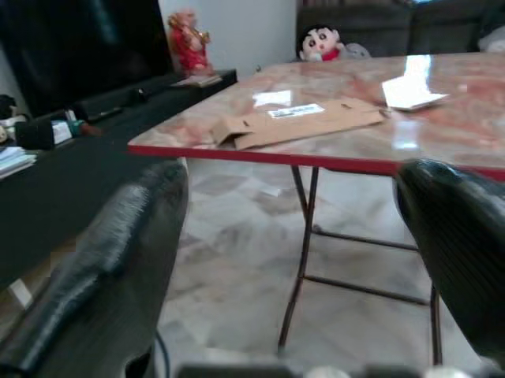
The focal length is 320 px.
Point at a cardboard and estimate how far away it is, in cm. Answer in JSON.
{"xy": [262, 129], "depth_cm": 53.9}
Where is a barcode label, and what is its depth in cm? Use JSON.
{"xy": [308, 109], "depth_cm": 61.1}
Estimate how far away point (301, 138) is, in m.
0.511
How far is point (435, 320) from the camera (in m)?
0.812
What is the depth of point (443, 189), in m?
0.075
